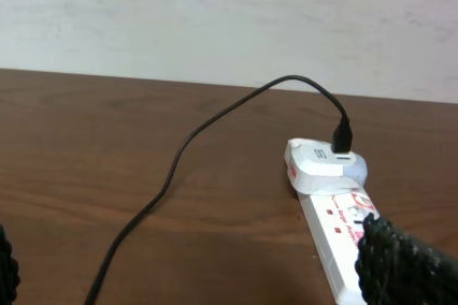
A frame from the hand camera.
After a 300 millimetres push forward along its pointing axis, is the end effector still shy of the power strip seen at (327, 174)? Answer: no
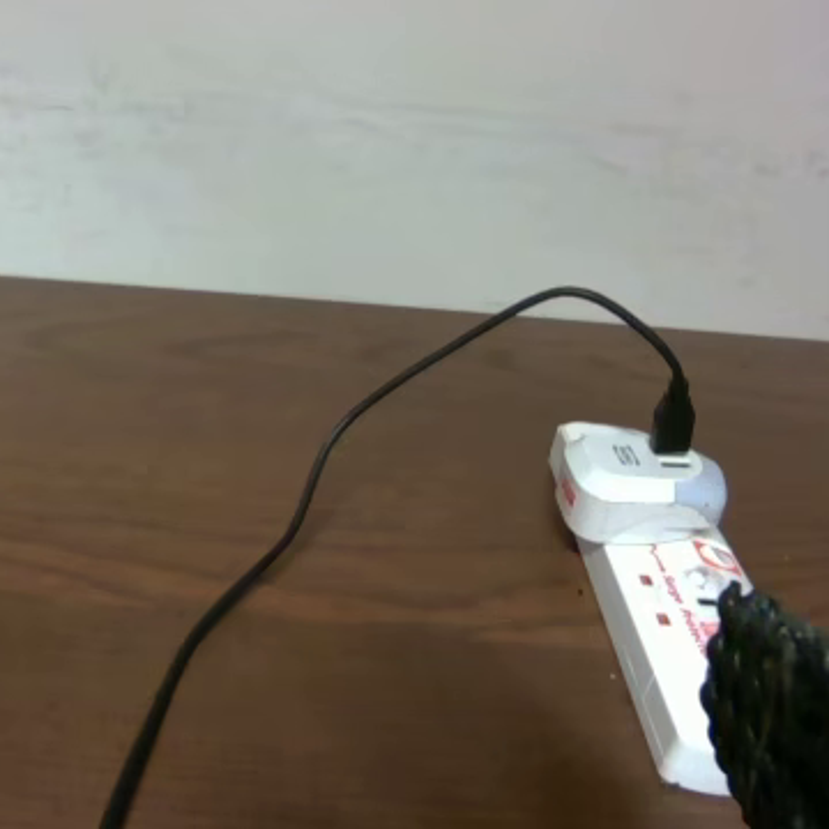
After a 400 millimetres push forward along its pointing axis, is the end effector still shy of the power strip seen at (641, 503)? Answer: no
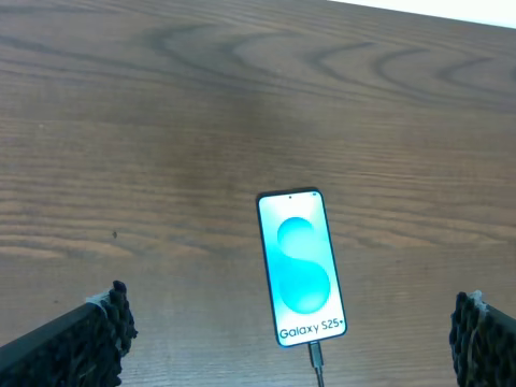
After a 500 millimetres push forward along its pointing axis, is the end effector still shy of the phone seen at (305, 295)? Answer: no
